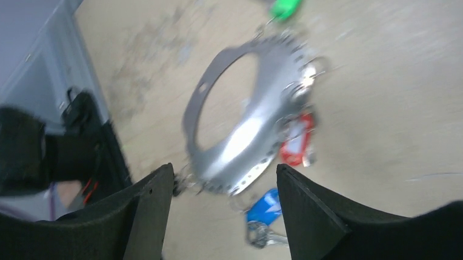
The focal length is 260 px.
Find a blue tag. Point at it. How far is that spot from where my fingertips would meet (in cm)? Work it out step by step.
Where the fingertips would meet: at (225, 164), depth ≈ 14.8 cm
Blue tag: at (263, 213), depth ≈ 24.2 cm
Forward = object depth - fingertip depth = 24.2 - 14.8 = 9.4 cm
Right of the fingertips ≈ 3.5 cm
Down from the fingertips ≈ 6.1 cm
Straight-line distance = √(forward² + right² + down²) = √(9.4² + 3.5² + 6.1²) = 11.7 cm
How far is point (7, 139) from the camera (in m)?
0.251
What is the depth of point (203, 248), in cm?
27.2
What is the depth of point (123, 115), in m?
0.357
